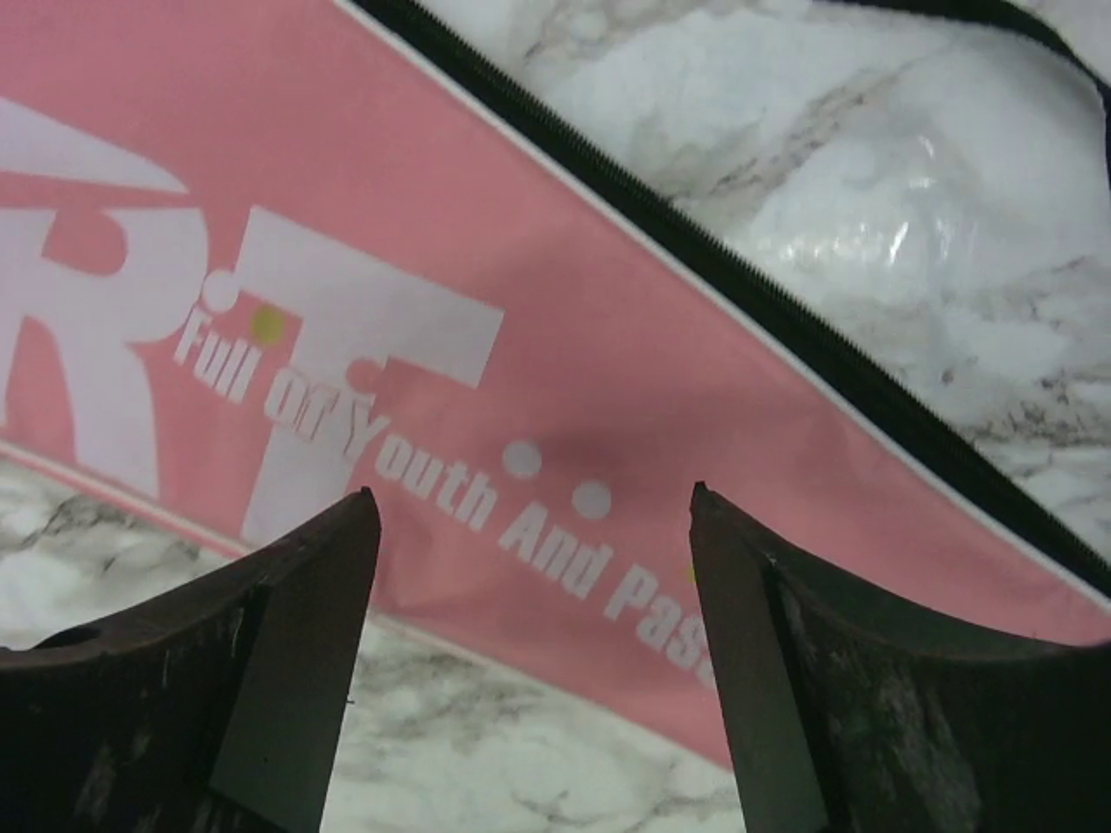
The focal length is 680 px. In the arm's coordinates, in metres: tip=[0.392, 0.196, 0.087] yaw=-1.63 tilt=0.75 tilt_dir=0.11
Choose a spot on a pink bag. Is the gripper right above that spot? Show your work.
Pink bag: at (309, 269)
Where the gripper would land: (569, 460)
Offset right in the picture ≈ -0.075 m
Offset up in the picture ≈ 0.058 m
Picture right, in the arm's axes = (cos(yaw), sin(yaw)) = (cos(-1.63), sin(-1.63)) = (-0.059, -0.998)
Picture up, in the arm's axes = (-sin(yaw), cos(yaw)) = (0.998, -0.059)
Move = offset right × picture right + offset up × picture up = -0.075 × (-0.059, -0.998) + 0.058 × (0.998, -0.059) = (0.062, 0.071) m
Target = tip + move = (0.392, 0.196) + (0.062, 0.071) = (0.454, 0.267) m
Distance to move = √(0.062² + 0.071²) = 0.094 m
Lined up (within 0.02 m)? 0.094 ≥ 0.02, so no
